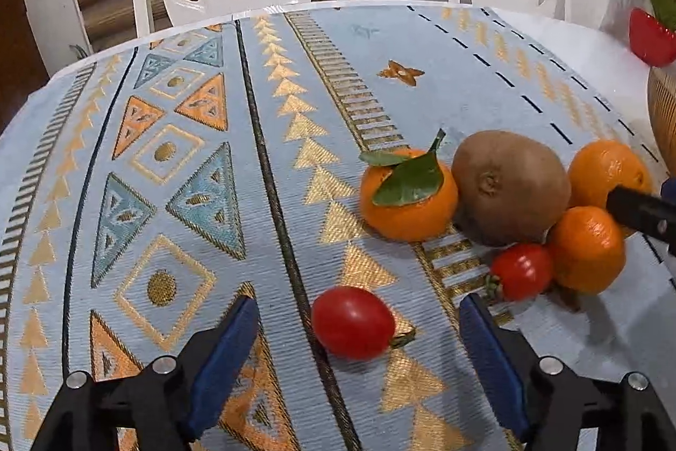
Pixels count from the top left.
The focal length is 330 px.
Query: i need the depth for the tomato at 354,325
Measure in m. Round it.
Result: 0.11
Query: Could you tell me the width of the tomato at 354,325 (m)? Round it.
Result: 0.03
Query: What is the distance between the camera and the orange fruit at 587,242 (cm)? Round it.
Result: 12
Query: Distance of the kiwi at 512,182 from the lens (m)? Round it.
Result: 0.13
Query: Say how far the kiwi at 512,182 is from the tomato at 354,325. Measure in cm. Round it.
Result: 9
